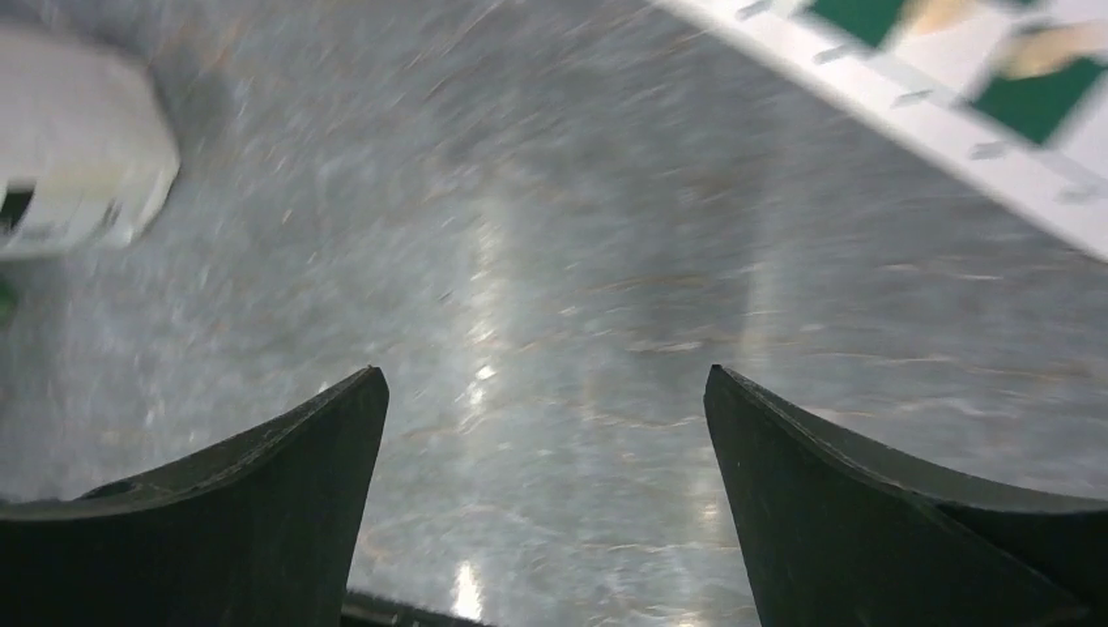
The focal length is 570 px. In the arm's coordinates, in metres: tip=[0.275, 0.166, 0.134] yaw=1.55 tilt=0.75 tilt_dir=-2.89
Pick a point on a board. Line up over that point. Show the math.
Board: pixel (971, 77)
Going straight down, the gripper lands at: (610, 308)
Error right in the picture ~ 0.142 m
Error up in the picture ~ 0.096 m
Picture right, in the arm's axes = (cos(yaw), sin(yaw)) = (cos(1.55), sin(1.55)) = (0.021, 1.000)
Picture up, in the arm's axes = (-sin(yaw), cos(yaw)) = (-1.000, 0.021)
Move = error right * picture right + error up * picture up = 0.142 * (0.021, 1.000) + 0.096 * (-1.000, 0.021) = (-0.093, 0.144) m
Goal = tip + move = (0.275, 0.166) + (-0.093, 0.144) = (0.182, 0.310) m
Length of the move = sqrt((-0.093)**2 + 0.144**2) = 0.171 m
Lined up before the move (within 0.02 m)? 0.171 >= 0.02, so no
